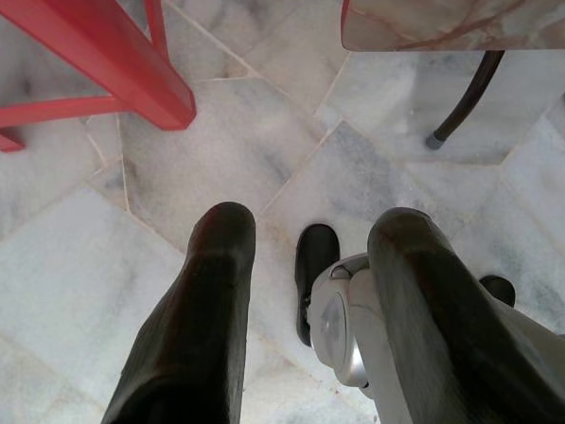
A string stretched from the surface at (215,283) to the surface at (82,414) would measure 73.6 cm.
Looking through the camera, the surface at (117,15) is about 40.1 cm away.
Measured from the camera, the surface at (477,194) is 64.0 cm away.
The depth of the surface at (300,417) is 63.5 cm.
